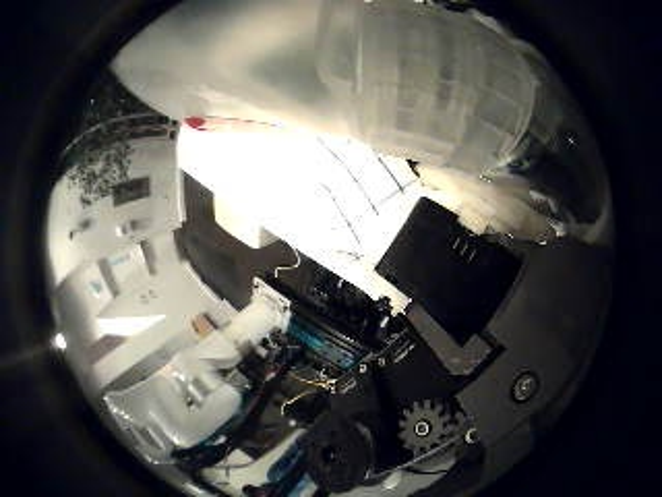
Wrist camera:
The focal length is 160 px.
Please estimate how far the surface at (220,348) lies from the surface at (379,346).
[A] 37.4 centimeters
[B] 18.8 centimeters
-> [A]
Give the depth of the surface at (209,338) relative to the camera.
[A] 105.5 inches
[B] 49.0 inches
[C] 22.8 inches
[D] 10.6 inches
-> [D]
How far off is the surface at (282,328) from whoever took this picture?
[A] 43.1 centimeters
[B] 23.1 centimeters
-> [A]
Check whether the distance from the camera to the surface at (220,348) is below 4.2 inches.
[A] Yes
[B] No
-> [B]
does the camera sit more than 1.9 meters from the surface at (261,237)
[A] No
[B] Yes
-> [A]
